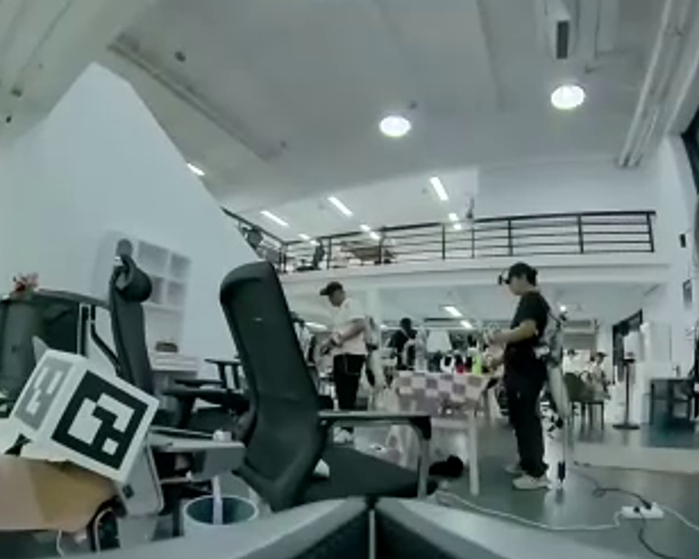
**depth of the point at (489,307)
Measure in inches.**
254.4

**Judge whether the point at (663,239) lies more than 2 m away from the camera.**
Yes.

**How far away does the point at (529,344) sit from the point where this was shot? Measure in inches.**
82.2

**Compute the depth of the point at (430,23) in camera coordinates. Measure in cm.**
443.8

